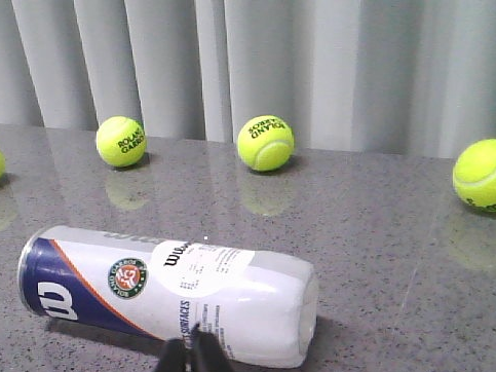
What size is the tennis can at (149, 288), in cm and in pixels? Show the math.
Physical size ≈ 21.8 cm
Edge pixels: (19, 267), (316, 316)
Apparent size = √((316 - 19)² + (316 - 267)²) = 301 px
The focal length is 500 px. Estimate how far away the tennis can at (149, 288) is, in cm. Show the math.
Depth = focal length × physical size / apparent size = 500 × 21.8 / 301 = 36.2 cm
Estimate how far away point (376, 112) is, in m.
0.627
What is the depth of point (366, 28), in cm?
57.9
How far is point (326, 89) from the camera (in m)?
0.643
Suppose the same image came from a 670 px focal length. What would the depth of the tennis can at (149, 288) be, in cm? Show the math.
Depth = focal length × physical size / apparent size = 670 × 21.8 / 301 = 48.5 cm
